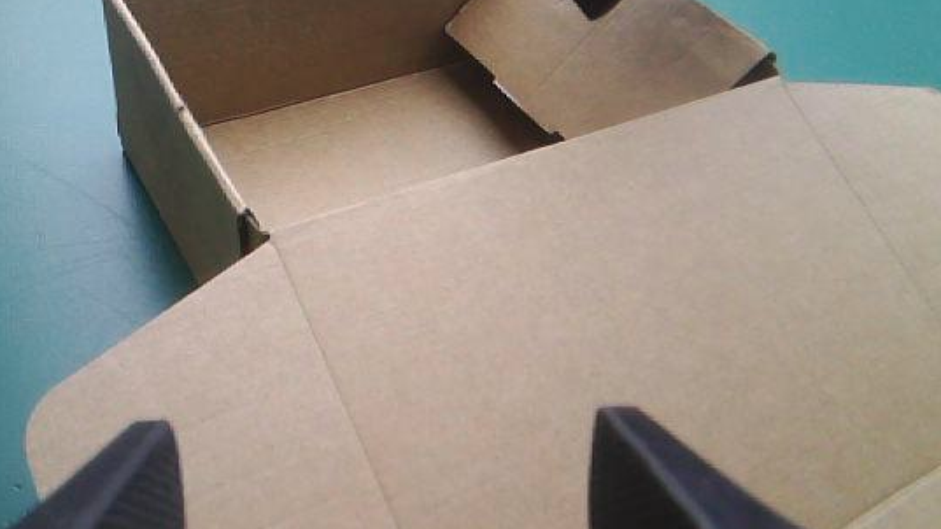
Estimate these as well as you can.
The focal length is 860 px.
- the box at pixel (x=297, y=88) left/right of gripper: left
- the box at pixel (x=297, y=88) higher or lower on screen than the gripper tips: higher
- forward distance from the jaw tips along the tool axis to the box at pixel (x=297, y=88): 0.43 m
